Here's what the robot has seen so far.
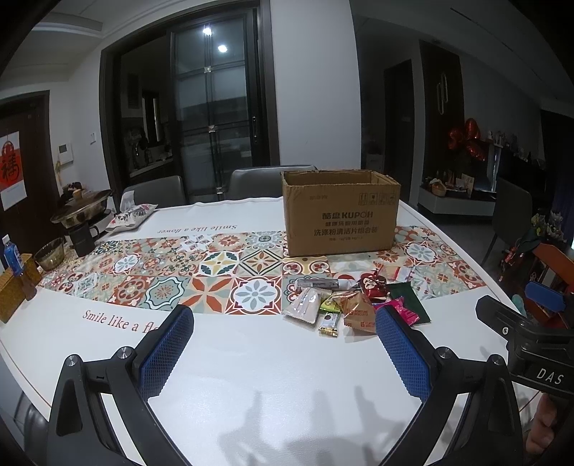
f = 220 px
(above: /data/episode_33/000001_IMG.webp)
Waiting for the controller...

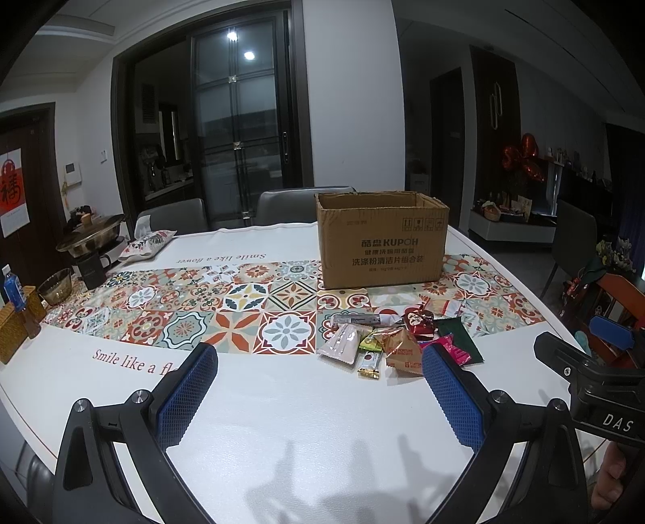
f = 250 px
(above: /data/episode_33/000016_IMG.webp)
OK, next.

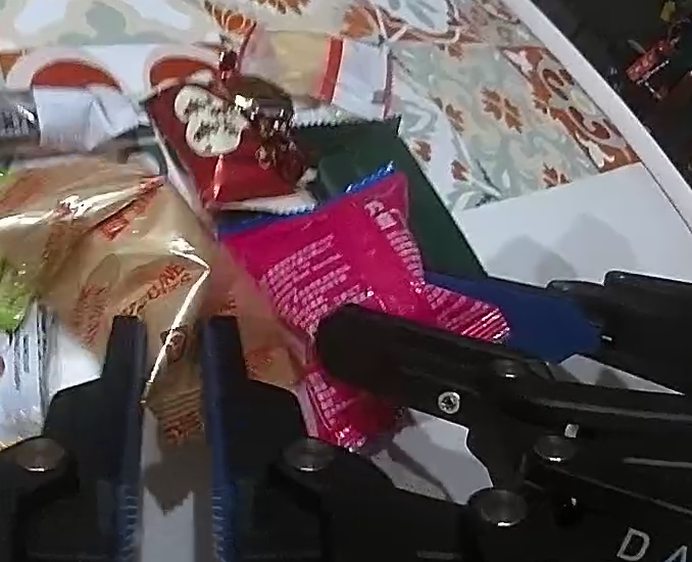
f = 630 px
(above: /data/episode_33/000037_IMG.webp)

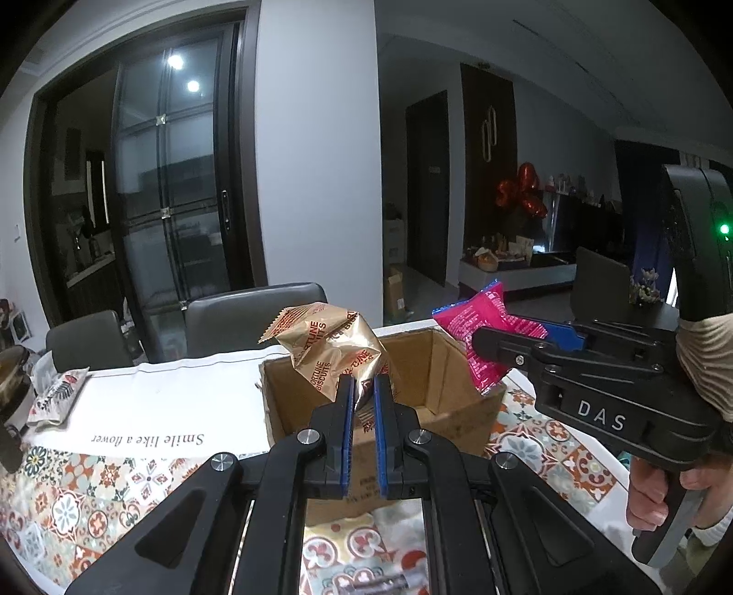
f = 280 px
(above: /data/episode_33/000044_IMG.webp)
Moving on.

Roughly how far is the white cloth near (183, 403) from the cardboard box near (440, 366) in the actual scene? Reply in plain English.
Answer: Taking depth into account, the white cloth near (183, 403) and the cardboard box near (440, 366) are 46.2 cm apart.
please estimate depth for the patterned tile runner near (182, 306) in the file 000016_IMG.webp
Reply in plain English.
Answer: Looking through the camera, the patterned tile runner near (182, 306) in the file 000016_IMG.webp is about 43.4 cm away.
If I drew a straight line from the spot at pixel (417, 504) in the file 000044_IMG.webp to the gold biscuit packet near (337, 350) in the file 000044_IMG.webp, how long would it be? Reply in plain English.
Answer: The vector from the spot at pixel (417, 504) in the file 000044_IMG.webp to the gold biscuit packet near (337, 350) in the file 000044_IMG.webp has a length of 26.7 cm.
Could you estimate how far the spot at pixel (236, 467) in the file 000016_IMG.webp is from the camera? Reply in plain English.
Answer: Relative to the camera, the spot at pixel (236, 467) in the file 000016_IMG.webp sits at a depth of 18.2 cm.
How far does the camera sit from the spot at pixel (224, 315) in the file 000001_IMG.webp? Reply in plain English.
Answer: The spot at pixel (224, 315) in the file 000001_IMG.webp is at a depth of 32.6 cm.
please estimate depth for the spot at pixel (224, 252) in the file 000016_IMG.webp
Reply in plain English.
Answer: The depth at the spot at pixel (224, 252) in the file 000016_IMG.webp is 65.7 cm.
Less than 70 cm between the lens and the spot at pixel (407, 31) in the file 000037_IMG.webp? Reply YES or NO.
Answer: YES
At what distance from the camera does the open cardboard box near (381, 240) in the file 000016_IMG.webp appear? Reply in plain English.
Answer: The depth of the open cardboard box near (381, 240) in the file 000016_IMG.webp is 41.0 cm.
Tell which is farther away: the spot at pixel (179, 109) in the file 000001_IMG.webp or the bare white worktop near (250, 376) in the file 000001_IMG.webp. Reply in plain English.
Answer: Looking at the spot at pixel (179, 109) in the file 000001_IMG.webp and the bare white worktop near (250, 376) in the file 000001_IMG.webp, the one further back is the spot at pixel (179, 109) in the file 000001_IMG.webp.
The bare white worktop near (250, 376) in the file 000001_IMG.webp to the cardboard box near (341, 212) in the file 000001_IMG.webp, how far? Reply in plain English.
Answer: The 3D distance between the bare white worktop near (250, 376) in the file 000001_IMG.webp and the cardboard box near (341, 212) in the file 000001_IMG.webp comes to 32.0 cm.
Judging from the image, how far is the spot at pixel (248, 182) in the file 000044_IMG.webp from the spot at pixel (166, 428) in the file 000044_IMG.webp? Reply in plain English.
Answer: The estimated distance from the spot at pixel (166, 428) in the file 000044_IMG.webp to the spot at pixel (248, 182) in the file 000044_IMG.webp is 108.2 cm.
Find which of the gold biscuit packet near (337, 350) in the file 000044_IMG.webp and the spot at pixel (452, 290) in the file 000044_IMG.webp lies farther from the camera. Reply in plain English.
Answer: From the camera's viewpoint, the farther of the gold biscuit packet near (337, 350) in the file 000044_IMG.webp and the spot at pixel (452, 290) in the file 000044_IMG.webp is the spot at pixel (452, 290) in the file 000044_IMG.webp.
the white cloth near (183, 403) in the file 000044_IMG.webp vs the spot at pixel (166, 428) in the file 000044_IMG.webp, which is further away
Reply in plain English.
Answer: Given the white cloth near (183, 403) in the file 000044_IMG.webp and the spot at pixel (166, 428) in the file 000044_IMG.webp, the farther one from the lens is the white cloth near (183, 403) in the file 000044_IMG.webp.
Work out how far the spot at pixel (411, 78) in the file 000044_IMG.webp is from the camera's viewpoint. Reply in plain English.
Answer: Along the camera's viewing axis, the spot at pixel (411, 78) in the file 000044_IMG.webp is 240.8 cm out.
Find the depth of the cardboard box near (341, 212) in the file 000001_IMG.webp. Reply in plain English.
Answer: The cardboard box near (341, 212) in the file 000001_IMG.webp lies at roughly 40.7 cm from the camera.
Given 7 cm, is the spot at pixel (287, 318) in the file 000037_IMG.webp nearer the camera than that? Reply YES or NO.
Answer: NO
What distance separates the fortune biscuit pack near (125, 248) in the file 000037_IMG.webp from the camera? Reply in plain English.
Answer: The distance between the lens and the fortune biscuit pack near (125, 248) in the file 000037_IMG.webp is 12.8 cm.
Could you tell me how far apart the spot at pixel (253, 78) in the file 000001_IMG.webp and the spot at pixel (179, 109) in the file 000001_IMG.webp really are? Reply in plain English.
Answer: The distance from the spot at pixel (253, 78) in the file 000001_IMG.webp to the spot at pixel (179, 109) in the file 000001_IMG.webp is 62.3 cm.
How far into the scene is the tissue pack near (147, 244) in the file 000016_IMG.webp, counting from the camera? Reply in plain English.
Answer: The camera sees the tissue pack near (147, 244) in the file 000016_IMG.webp at a depth of 65.3 cm.
